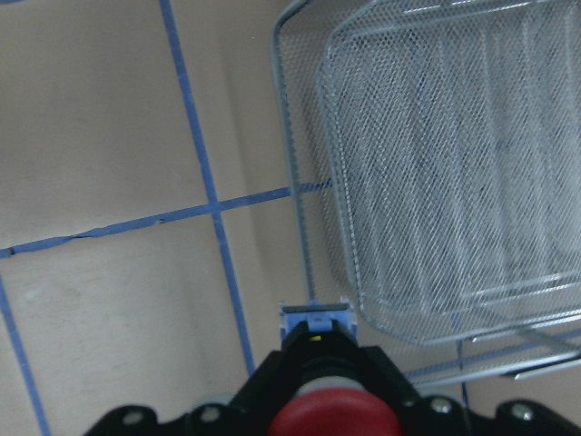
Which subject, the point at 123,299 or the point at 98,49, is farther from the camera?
the point at 123,299

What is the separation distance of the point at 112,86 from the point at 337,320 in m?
0.357

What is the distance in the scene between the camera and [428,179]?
44.6 centimetres

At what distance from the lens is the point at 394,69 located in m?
0.426

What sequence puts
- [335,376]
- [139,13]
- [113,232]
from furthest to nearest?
1. [113,232]
2. [139,13]
3. [335,376]

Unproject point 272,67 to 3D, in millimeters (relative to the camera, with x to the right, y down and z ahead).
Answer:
(-23, -150, 426)

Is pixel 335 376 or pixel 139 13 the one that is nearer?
pixel 335 376

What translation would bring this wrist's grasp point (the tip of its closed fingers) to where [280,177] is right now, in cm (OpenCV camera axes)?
(-2.6, -10.0, 28.4)

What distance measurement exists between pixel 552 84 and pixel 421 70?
0.143 m

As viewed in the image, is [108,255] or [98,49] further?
[108,255]

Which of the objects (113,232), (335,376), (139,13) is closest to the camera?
(335,376)

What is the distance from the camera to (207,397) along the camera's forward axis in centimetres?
47.7

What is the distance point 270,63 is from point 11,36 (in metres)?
0.252

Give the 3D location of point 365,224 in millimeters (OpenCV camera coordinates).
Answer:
(75, 10, 452)

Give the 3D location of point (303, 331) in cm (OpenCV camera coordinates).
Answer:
(0.3, 4.7, 16.8)

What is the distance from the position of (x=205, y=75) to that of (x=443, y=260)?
0.316m

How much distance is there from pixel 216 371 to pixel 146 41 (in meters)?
0.358

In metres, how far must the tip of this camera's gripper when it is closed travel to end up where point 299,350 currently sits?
0.015

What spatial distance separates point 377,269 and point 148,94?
0.299 meters

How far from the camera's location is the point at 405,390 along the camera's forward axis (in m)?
0.124

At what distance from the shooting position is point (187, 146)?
1.418ft

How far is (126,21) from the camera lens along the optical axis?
0.409 m

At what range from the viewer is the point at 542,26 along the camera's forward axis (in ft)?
1.410

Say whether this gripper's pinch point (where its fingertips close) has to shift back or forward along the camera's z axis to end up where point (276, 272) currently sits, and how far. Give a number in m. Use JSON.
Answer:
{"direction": "forward", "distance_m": 0.300}

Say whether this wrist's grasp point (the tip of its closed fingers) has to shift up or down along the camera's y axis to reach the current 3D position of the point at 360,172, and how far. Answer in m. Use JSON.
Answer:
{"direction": "up", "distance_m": 0.106}

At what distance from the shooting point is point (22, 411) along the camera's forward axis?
46.2 cm

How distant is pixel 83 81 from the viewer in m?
0.415
